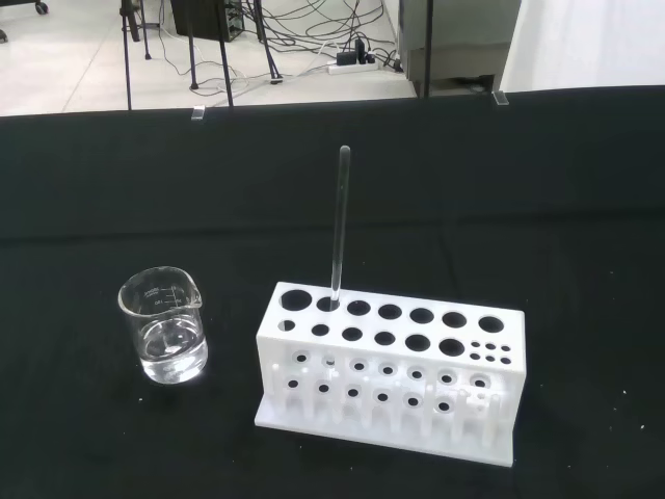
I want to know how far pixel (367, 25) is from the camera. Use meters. 3.3
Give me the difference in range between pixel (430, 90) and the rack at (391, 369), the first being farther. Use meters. 2.1
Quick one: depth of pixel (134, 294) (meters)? 0.6
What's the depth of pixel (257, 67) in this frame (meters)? 2.9
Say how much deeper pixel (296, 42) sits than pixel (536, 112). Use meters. 2.1
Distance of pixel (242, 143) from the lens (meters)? 1.0
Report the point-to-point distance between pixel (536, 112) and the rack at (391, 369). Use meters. 0.6
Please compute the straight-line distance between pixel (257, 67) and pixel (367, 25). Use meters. 0.7
